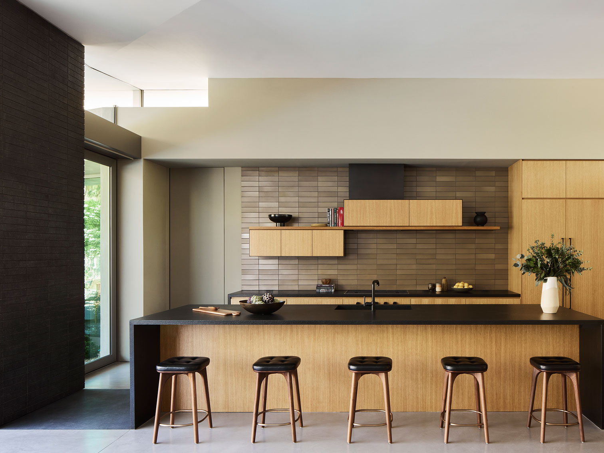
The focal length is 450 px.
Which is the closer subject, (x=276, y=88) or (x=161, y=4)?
(x=161, y=4)

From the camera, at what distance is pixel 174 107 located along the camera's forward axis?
5.68 metres

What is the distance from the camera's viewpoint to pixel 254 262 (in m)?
6.23

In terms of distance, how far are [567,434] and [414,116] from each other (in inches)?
148

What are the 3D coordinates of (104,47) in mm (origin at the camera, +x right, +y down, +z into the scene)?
(-2000, -1820, 4676)

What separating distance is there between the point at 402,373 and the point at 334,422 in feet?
2.33

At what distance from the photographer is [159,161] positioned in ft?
19.1

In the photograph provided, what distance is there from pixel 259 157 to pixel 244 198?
81cm

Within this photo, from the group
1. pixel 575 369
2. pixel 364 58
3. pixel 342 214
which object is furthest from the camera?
pixel 342 214

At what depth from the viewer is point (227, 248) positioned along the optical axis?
6.34m

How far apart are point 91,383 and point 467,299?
4.37 meters

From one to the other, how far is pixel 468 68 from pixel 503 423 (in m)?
3.81

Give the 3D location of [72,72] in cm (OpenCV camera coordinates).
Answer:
(-224, -150, 449)

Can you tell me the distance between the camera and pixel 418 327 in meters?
3.82

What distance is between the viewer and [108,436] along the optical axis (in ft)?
11.1

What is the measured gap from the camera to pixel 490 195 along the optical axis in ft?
19.9

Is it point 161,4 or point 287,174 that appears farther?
point 287,174

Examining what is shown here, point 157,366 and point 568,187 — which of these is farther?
point 568,187

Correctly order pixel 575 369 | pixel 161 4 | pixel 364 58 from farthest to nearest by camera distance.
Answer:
pixel 364 58
pixel 161 4
pixel 575 369

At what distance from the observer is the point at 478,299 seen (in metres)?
5.53

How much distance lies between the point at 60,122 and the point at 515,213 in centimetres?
529

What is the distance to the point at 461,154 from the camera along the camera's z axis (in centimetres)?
553

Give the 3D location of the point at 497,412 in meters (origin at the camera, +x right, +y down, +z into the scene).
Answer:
(1.65, 1.57, 3.77)
